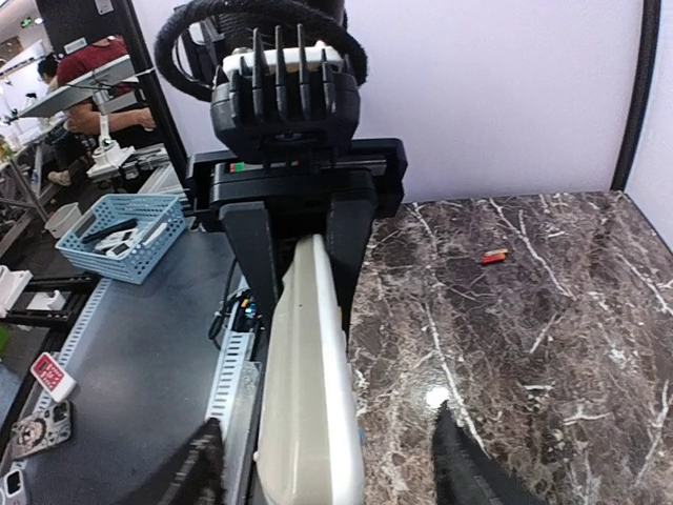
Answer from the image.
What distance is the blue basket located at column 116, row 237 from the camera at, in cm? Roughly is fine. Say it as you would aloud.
Seventy-seven centimetres
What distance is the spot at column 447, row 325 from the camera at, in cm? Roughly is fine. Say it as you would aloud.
Forty-nine centimetres
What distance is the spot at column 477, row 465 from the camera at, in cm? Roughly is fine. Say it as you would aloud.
Six centimetres
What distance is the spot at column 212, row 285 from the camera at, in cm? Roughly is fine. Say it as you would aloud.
Sixty-three centimetres
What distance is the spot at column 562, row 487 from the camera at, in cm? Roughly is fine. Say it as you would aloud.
Twenty-nine centimetres
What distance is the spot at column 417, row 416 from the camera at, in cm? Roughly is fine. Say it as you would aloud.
Forty centimetres
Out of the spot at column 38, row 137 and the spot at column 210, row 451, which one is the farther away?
The spot at column 38, row 137
